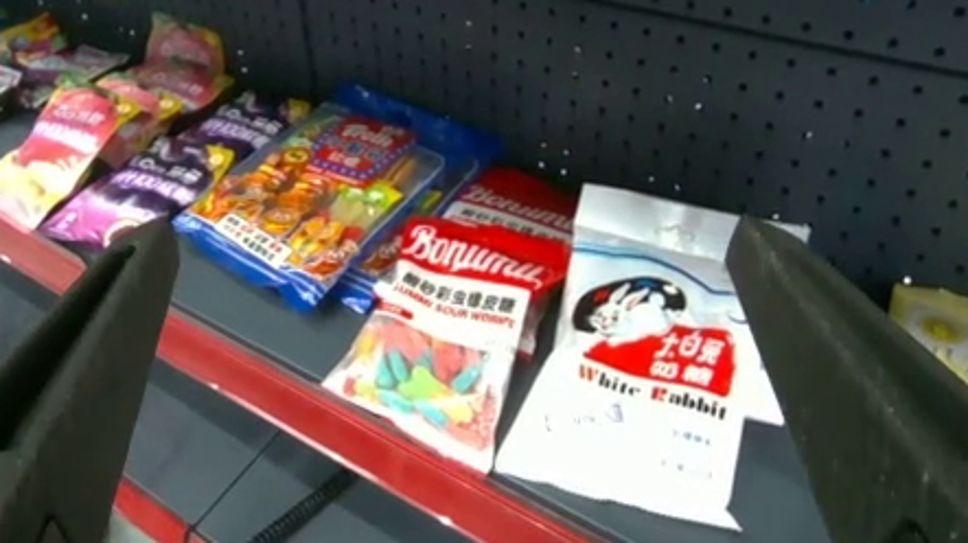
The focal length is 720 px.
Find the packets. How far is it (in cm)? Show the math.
Location: (441, 320)
Edges: (374, 303), (516, 356)
Size in the image = √((516 − 374)² + (356 − 303)²) = 152 px
True size ≈ 10.1 cm
Distance from the camera = focal length × true size / size in the image = 720 × 10.1 / 152 = 47.8 cm
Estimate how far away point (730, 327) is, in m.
0.45
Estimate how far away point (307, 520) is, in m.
0.87
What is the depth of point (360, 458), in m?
0.48
